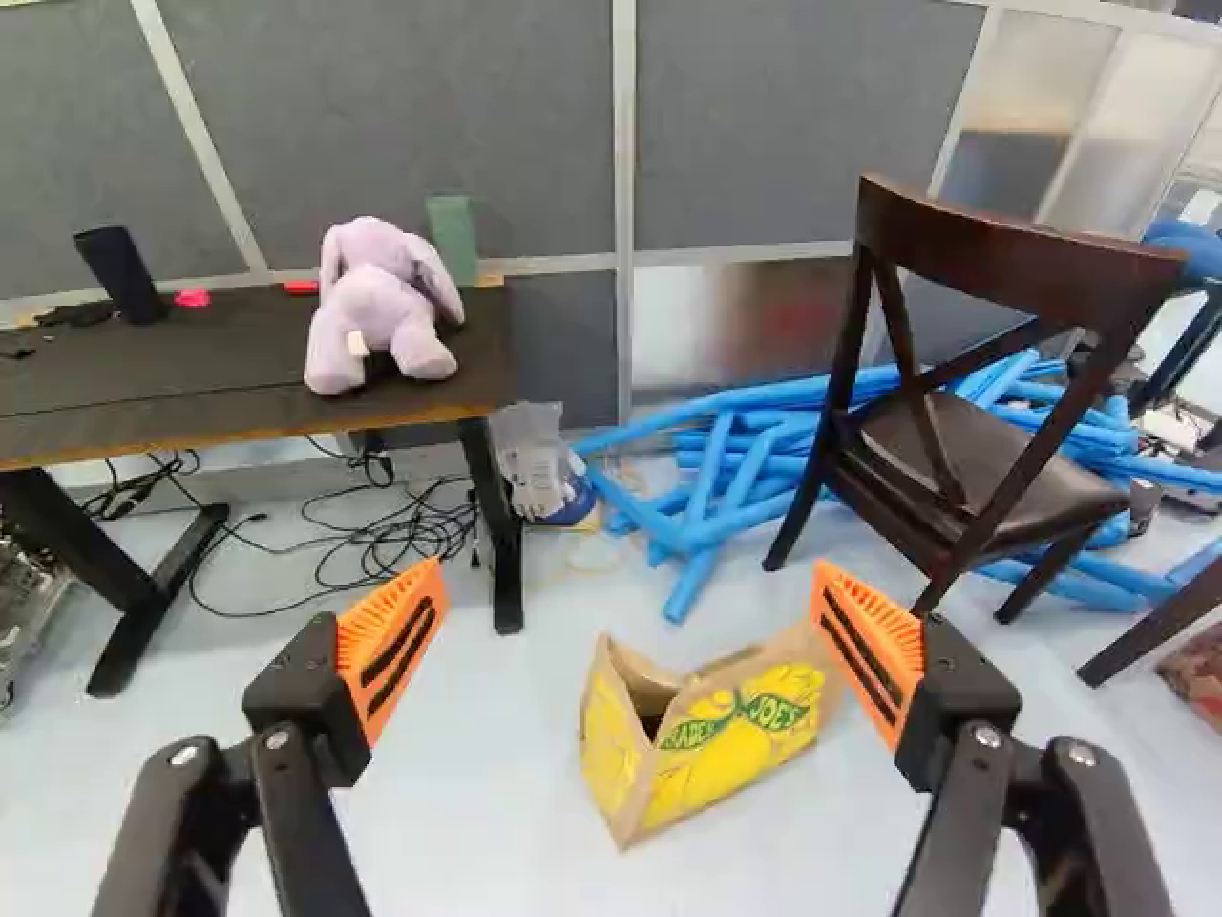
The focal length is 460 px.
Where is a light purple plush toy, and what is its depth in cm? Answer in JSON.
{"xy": [384, 281], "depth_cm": 66.0}
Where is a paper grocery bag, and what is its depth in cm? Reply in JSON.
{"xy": [673, 744], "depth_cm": 69.8}
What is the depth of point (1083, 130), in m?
1.18
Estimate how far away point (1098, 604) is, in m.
1.10
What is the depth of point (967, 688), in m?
0.11
